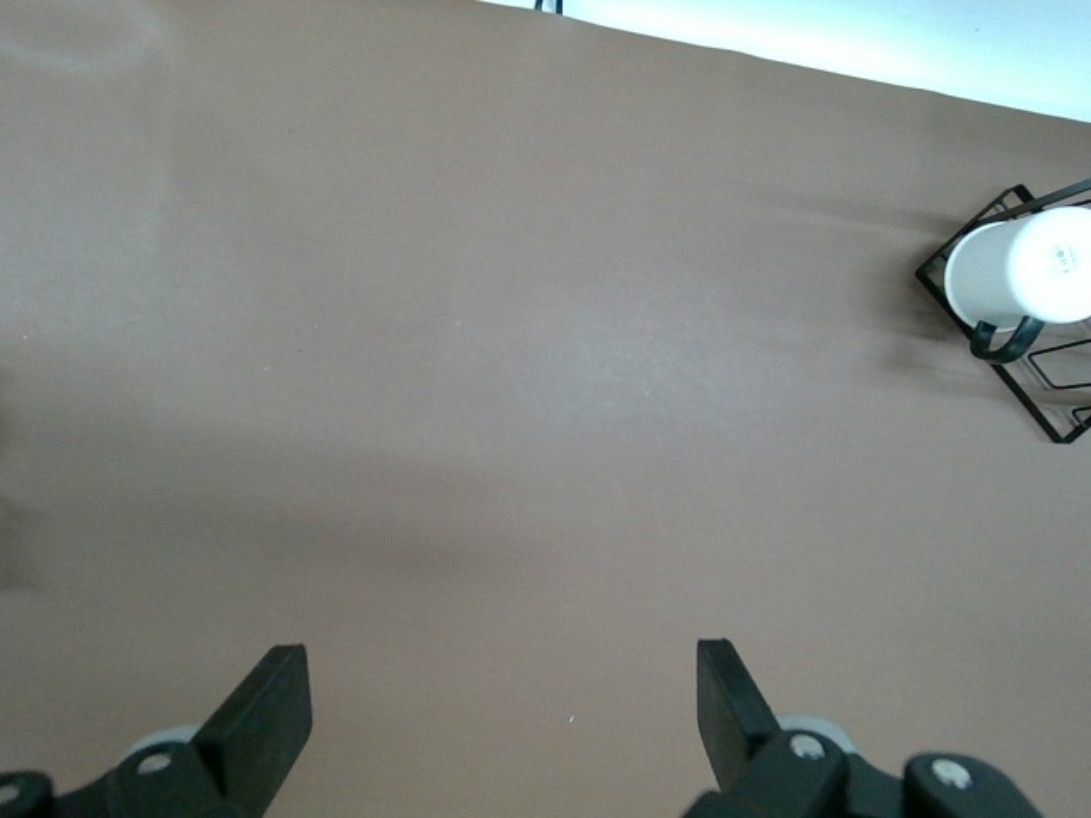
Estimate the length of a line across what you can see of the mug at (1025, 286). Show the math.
True size ≈ 9.4 cm
Edge pixels: (1010, 220), (1037, 335)
Size in pixels = √((1037 − 1010)² + (335 − 220)²) = 118 px
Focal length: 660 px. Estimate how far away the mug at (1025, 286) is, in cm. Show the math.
Depth = focal length × true size / size in pixels = 660 × 9.4 / 118 = 52.6 cm
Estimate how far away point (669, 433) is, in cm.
63.8
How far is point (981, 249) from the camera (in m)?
0.54
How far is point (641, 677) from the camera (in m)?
0.64
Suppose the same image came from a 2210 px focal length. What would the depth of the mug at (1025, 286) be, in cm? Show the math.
Depth = focal length × true size / size in pixels = 2210 × 9.4 / 118 = 176.1 cm
